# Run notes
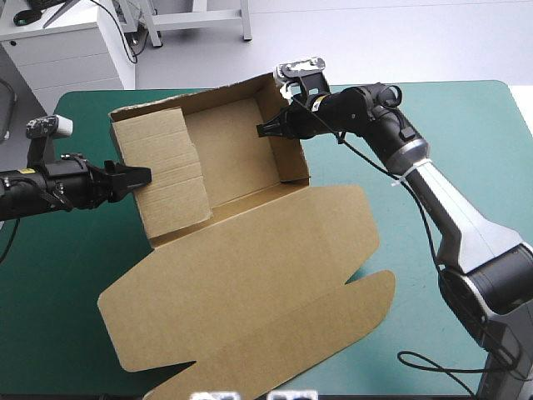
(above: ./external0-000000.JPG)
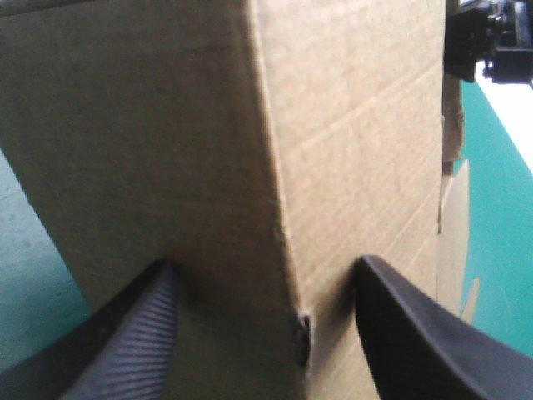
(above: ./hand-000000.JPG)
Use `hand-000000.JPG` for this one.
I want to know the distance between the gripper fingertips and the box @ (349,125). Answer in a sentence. The box @ (349,125) sits 52 mm from the gripper's fingertips.
